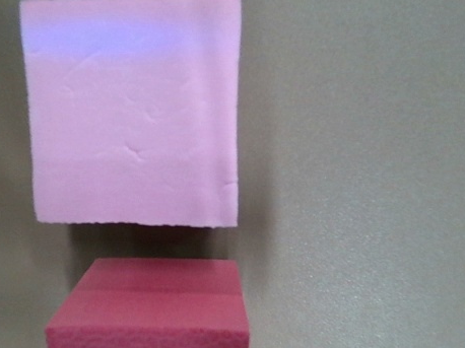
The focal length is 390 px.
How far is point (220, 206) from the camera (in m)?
0.11
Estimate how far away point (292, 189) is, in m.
0.17
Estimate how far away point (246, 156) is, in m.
0.17
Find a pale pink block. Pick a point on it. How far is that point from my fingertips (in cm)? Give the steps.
Where the fingertips would meet: at (160, 347), depth ~ 16.4 cm
Pale pink block: at (133, 75), depth ~ 10.9 cm
Ahead = object depth - fingertip depth = 10.9 - 16.4 = -5.5 cm
Right of the fingertips ~ -0.4 cm
Down from the fingertips ~ -9.6 cm
Total distance = sqrt(ahead**2 + right**2 + down**2) = sqrt((-5.5)**2 + (-0.4)**2 + (-9.6)**2) = 11.1 cm
